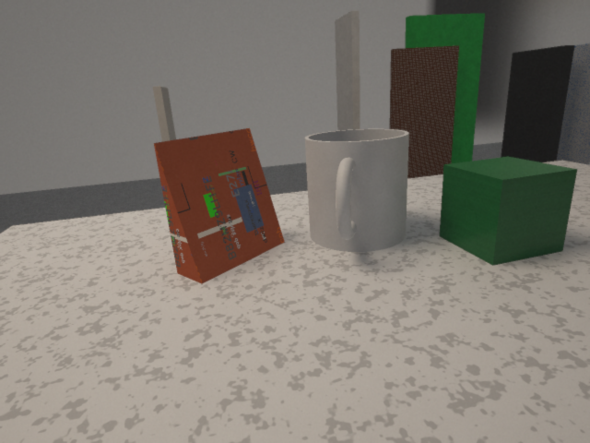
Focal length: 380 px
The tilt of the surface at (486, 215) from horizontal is 90°.
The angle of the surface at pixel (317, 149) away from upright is 0°.
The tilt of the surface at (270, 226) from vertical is 17°.
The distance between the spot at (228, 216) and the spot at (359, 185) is 10 centimetres.
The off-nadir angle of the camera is 71°.
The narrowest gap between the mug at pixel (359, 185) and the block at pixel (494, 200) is 3 centimetres.
